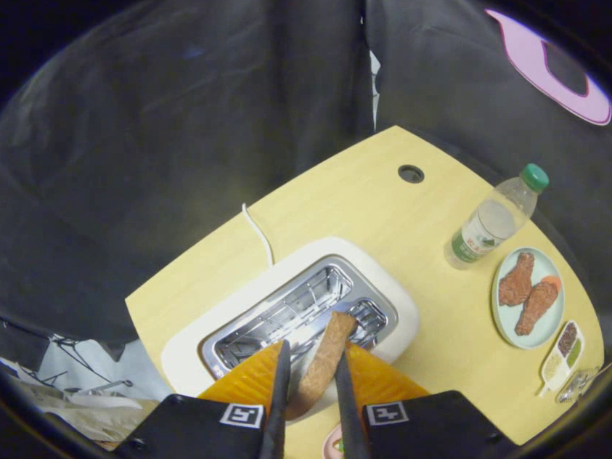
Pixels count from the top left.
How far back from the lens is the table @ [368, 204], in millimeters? 421mm.
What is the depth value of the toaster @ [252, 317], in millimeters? 172mm.
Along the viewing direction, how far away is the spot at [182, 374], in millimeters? 144mm.
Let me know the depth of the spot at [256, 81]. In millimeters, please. 415mm.
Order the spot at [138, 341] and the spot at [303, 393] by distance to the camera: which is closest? The spot at [303, 393].
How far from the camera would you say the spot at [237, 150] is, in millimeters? 532mm.
